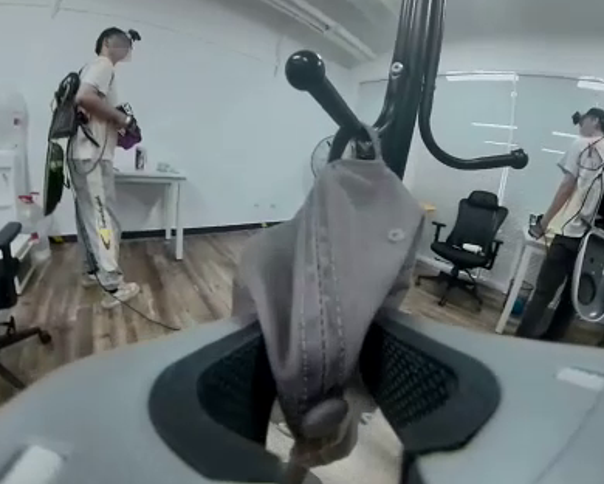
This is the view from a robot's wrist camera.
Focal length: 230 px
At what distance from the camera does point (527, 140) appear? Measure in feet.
5.6 feet, roughly.
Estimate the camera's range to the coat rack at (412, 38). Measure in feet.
Close to 0.5 feet.
